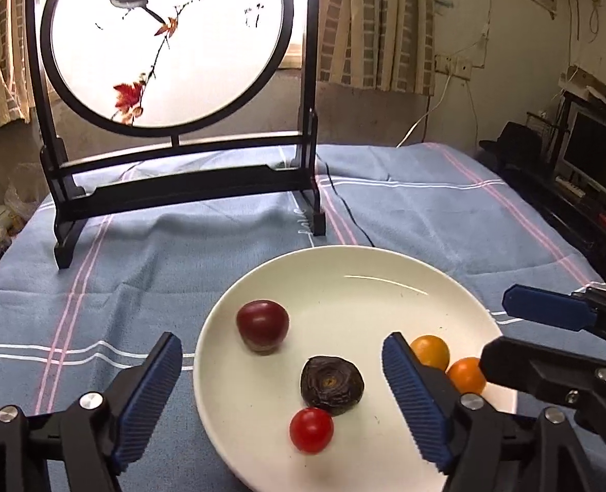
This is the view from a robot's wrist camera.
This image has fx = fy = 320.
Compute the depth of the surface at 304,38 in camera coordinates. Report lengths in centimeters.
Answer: about 32.3 cm
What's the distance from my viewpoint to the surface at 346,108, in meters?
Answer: about 1.063 m
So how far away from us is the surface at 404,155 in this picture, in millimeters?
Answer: about 654 mm
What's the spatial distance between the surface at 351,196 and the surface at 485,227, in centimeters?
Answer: about 22.2 cm
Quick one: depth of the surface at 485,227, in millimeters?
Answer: about 440 mm
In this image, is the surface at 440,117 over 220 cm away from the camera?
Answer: nope
